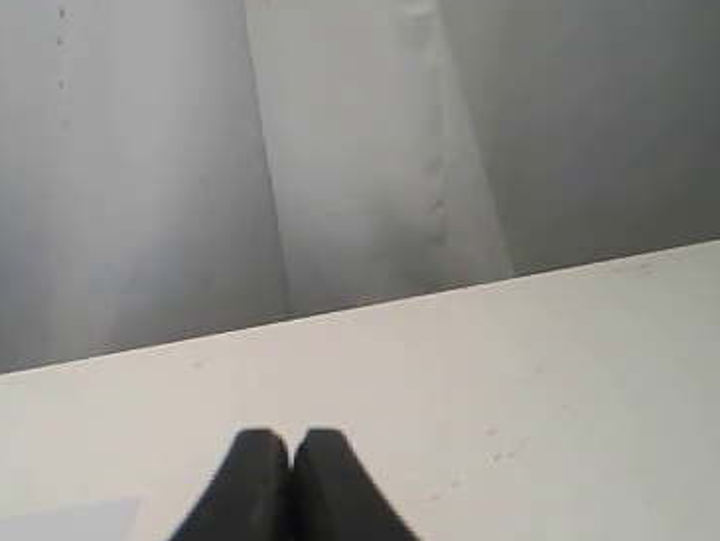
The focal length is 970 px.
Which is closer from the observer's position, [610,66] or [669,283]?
[669,283]

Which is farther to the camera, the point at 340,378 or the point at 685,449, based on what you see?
the point at 340,378

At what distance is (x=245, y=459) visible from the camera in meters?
0.106

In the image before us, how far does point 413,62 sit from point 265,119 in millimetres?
117

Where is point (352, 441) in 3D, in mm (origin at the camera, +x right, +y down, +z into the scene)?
(-5, 99, 566)

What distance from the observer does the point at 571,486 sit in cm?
50.2

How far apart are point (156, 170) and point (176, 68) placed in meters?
0.081

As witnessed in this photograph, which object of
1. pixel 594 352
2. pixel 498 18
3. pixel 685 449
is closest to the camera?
pixel 685 449

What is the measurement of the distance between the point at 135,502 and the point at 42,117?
332mm

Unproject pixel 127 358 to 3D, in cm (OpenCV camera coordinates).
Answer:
(-17.1, 6.4, 70.1)

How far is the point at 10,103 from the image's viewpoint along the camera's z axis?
2.396 ft

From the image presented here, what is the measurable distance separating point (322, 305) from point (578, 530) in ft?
1.173

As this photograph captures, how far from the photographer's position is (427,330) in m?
0.663

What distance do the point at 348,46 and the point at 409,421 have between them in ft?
0.940

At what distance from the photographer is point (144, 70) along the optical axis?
719 millimetres

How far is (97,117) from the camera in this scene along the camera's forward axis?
2.407 ft

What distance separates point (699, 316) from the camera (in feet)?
2.033

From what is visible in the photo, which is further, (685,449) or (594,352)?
(594,352)

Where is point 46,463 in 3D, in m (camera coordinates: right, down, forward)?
(-0.198, 0.122, 0.601)

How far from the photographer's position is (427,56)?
720 millimetres

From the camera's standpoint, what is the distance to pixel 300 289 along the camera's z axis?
787 mm

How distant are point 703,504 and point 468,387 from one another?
156 mm

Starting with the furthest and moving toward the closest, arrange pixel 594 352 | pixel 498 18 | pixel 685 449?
1. pixel 498 18
2. pixel 594 352
3. pixel 685 449
